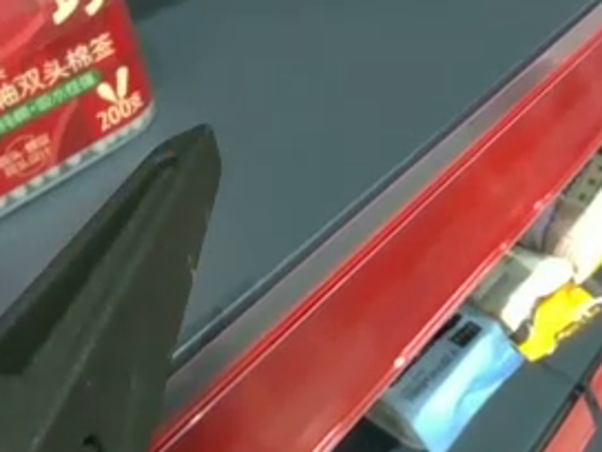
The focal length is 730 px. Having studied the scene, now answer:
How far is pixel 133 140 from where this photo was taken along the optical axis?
0.809ft

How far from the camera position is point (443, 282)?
0.22m

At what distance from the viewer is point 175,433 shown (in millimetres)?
177

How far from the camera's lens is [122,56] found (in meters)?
0.23

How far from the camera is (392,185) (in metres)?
0.21

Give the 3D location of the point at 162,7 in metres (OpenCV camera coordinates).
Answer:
(-0.055, -0.090, 0.312)

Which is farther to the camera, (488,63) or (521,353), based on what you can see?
(521,353)

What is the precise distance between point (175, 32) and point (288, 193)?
0.11 metres

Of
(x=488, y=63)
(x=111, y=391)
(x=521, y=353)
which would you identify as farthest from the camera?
(x=521, y=353)

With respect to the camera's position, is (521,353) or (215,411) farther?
(521,353)

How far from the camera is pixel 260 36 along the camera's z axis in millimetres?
283

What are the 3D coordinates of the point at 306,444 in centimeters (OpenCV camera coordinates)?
(0.2, 5.7, 19.8)

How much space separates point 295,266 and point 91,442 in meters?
0.11

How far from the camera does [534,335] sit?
0.64 metres

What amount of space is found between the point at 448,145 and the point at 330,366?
7.5cm

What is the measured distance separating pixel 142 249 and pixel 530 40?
19.6 centimetres

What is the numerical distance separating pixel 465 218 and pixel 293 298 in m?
0.07

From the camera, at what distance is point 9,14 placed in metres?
0.20

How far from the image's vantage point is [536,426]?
60.3 cm

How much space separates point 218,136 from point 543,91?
11.2 centimetres

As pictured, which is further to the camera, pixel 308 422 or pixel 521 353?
pixel 521 353

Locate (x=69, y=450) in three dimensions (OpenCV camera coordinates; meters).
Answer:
(-0.024, 0.024, 0.086)

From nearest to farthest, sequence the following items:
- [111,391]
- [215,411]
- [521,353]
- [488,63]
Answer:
[111,391] → [215,411] → [488,63] → [521,353]
